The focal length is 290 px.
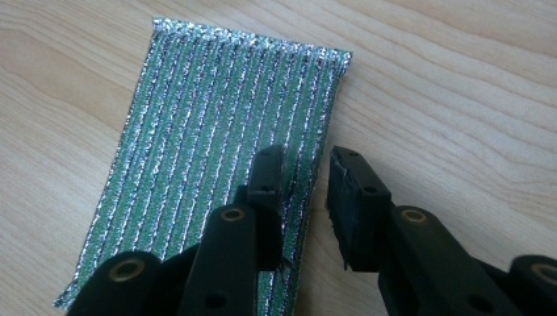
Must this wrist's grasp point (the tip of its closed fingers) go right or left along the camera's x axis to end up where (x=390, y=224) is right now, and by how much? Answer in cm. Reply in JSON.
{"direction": "right", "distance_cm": 1.9}

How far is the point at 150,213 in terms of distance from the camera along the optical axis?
4.19 inches

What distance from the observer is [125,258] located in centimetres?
5.8

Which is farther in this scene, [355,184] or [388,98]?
[388,98]

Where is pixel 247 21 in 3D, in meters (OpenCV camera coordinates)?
(-0.015, -0.069, 0.144)

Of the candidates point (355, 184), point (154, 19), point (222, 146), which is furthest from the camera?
point (154, 19)

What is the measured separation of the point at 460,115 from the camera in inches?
4.99

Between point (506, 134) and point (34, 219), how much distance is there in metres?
0.22

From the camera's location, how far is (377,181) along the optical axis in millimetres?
77

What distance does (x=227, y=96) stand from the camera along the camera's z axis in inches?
4.62

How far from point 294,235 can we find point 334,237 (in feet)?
0.09

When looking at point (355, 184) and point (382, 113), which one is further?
point (382, 113)

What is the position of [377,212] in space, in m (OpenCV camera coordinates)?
(0.026, 0.014, 0.073)

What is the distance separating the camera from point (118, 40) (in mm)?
149

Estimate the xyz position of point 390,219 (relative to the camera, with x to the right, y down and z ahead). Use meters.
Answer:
(0.028, 0.015, 0.070)

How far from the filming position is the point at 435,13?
0.449 feet

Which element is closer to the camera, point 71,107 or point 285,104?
point 285,104

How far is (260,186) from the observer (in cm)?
7.6

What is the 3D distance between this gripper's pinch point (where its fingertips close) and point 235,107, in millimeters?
37

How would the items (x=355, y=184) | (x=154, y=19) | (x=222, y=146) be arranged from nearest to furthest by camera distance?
(x=355, y=184)
(x=222, y=146)
(x=154, y=19)

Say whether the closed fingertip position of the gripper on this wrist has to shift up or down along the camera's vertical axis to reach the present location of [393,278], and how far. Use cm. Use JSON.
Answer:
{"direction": "down", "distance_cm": 2.2}

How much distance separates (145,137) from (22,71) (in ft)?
0.31

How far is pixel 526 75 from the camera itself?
128 mm

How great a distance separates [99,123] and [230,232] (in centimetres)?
11.5

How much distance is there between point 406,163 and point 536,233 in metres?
0.06

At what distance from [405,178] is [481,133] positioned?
0.129ft

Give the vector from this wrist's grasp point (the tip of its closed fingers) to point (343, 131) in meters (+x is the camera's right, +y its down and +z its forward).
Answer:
(0.021, -0.019, 0.017)
